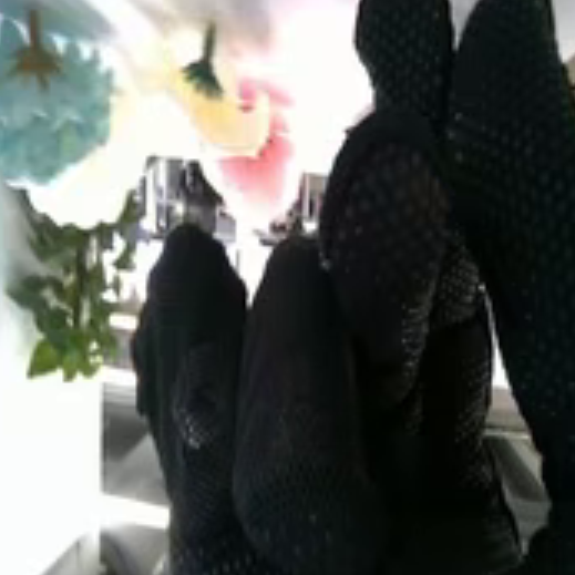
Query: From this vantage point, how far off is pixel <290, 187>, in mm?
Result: 187mm or so.
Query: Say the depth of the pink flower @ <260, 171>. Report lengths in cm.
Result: Close to 17.9cm.
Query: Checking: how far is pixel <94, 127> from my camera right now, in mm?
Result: Roughly 144mm from the viewpoint.
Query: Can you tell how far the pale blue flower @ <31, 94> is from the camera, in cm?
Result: 13.3cm.
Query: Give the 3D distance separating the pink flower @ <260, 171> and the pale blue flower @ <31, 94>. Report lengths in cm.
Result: Approximately 8.6cm.
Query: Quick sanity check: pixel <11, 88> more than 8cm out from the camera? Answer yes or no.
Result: yes
